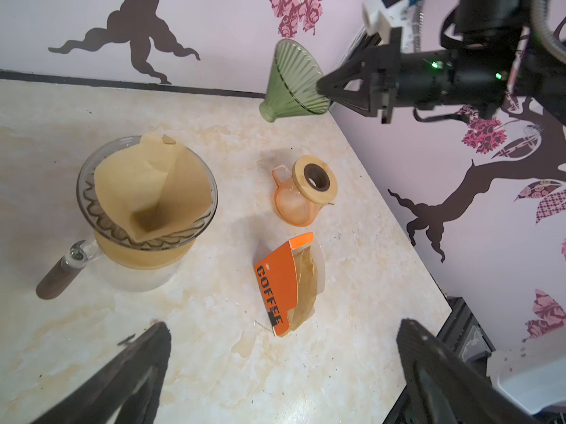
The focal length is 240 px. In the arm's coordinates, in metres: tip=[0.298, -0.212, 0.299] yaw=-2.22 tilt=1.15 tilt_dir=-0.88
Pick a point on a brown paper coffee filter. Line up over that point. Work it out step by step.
Brown paper coffee filter: pixel (153, 186)
Spot straight below the gripper: (177, 370)
Error right in the image ≈ -0.079 m
Error up in the image ≈ 0.141 m
Image right, in the arm's axes = (cos(yaw), sin(yaw)) = (cos(-2.22), sin(-2.22)) = (-0.605, -0.797)
Image up, in the arm's axes = (-sin(yaw), cos(yaw)) = (0.797, -0.605)
Move = error right · image right + error up · image up = -0.079 · (-0.605, -0.797) + 0.141 · (0.797, -0.605) = (0.160, -0.022) m
New position = tip + move = (0.298, -0.212) + (0.160, -0.022) = (0.458, -0.234) m
Distance to move = √(0.160² + (-0.022)²) = 0.162 m
Already lined up (within 0.02 m)? 0.162 ≥ 0.02, so no
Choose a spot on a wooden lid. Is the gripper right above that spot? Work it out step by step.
Wooden lid: pixel (313, 177)
Spot straight below the gripper: (177, 370)
Error right in the image ≈ 0.175 m
Error up in the image ≈ 0.304 m
Image right, in the arm's axes = (cos(yaw), sin(yaw)) = (cos(-2.22), sin(-2.22)) = (-0.605, -0.797)
Image up, in the arm's axes = (-sin(yaw), cos(yaw)) = (0.797, -0.605)
Move = error right · image right + error up · image up = 0.175 · (-0.605, -0.797) + 0.304 · (0.797, -0.605) = (0.136, -0.323) m
New position = tip + move = (0.298, -0.212) + (0.136, -0.323) = (0.434, -0.535) m
Distance to move = √(0.136² + (-0.323)²) = 0.350 m
Lined up (within 0.02 m)? 0.350 ≥ 0.02, so no
